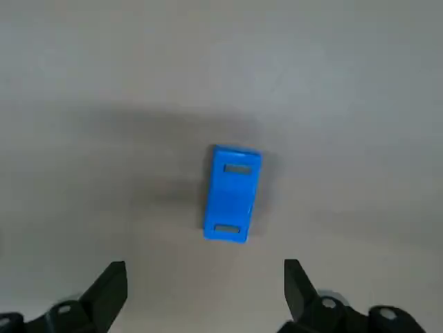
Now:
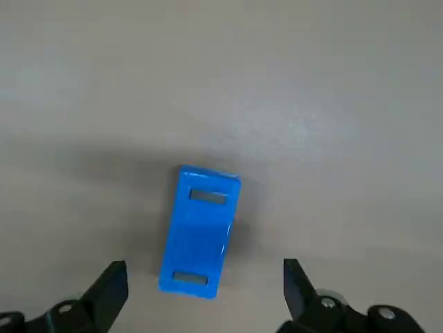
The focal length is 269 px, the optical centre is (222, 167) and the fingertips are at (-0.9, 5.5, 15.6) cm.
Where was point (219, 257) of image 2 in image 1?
[247, 214]
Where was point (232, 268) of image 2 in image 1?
[257, 220]
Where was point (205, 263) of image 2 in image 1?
[237, 218]
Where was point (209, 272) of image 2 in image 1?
[240, 225]
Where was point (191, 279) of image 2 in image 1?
[227, 229]
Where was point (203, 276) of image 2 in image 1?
[236, 227]
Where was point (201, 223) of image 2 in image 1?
[232, 189]
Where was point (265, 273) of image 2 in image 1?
[285, 223]
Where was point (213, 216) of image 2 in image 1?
[241, 184]
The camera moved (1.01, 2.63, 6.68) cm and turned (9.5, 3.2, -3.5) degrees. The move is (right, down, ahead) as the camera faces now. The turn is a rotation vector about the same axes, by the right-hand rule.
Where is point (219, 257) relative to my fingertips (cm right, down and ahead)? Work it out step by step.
Same point in image 1: (247, 214)
Lens distortion: small
Without the rotation = (247, 214) rotated by (-9.5, -3.2, 3.5) degrees = (228, 263)
Parallax in x = 228 − 219 = 9 px, too small to triangulate
Depth by eye ≈ 22.6 cm
Right of the camera = (x − centre x) × depth ÷ focal length = (219 − 222) × 22.6 ÷ 269 = -0.3 cm
Down from the camera = (y − centre y) × depth ÷ focal length = (257 − 167) × 22.6 ÷ 269 = 7.6 cm
From the fingertips = (right, down, depth) − fingertips = (-0.3, 7.6, 22.6) − (-0.9, 5.5, 15.6) = (0.6, 2.1, 7.0) cm
Between the fingers? no
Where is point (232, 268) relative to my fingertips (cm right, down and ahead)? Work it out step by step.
Same point in image 1: (257, 220)
Lens distortion: small
Without the rotation = (257, 220) rotated by (-9.5, -3.2, 3.5) degrees = (238, 270)
Parallax in x = 238 − 232 = 6 px, too small to triangulate
Depth by eye ≈ 25.9 cm
Right of the camera = (x − centre x) × depth ÷ focal length = (232 − 222) × 25.9 ÷ 269 = 1.0 cm
Down from the camera = (y − centre y) × depth ÷ focal length = (268 − 167) × 25.9 ÷ 269 = 9.7 cm
From the fingertips = (right, down, depth) − fingertips = (1.0, 9.7, 25.9) − (-0.9, 5.5, 15.6) = (1.9, 4.2, 10.3) cm
Between the fingers? no
